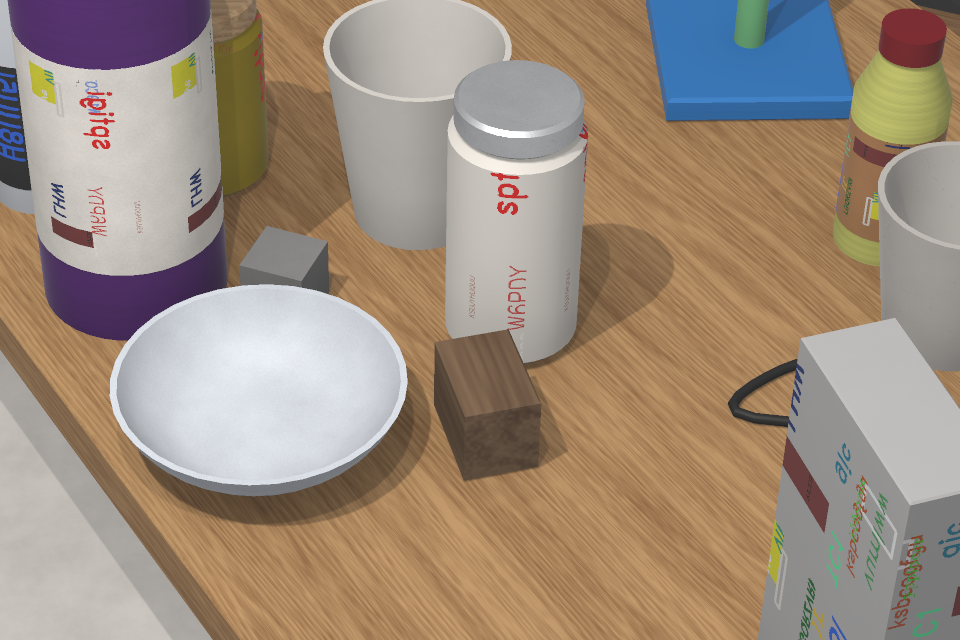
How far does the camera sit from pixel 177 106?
1.07m

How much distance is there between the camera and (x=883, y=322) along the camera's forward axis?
2.909ft

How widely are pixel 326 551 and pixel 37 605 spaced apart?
1.15 meters

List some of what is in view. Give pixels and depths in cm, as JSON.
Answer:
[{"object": "cup", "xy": [402, 129], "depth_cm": 113.5}, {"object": "bottle", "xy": [890, 121], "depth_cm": 113.8}]

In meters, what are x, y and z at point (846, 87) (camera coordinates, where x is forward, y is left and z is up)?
(1.282, -0.193, 0.123)

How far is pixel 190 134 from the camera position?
108.4 centimetres

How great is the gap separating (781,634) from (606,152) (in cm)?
37.1

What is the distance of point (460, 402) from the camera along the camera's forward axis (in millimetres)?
1056

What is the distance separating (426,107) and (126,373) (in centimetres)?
18.5

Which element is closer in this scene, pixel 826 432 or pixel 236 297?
pixel 826 432

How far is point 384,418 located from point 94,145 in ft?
0.57

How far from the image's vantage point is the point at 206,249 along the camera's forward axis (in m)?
1.13

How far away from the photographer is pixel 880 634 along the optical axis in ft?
2.83

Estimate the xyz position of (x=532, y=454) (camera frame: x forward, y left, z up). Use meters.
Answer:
(1.076, -0.023, -0.060)

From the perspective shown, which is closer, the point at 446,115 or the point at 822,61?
the point at 446,115

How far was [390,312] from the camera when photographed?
116.1cm

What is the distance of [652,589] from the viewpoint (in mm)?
1029

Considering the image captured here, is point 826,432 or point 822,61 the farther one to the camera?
point 822,61
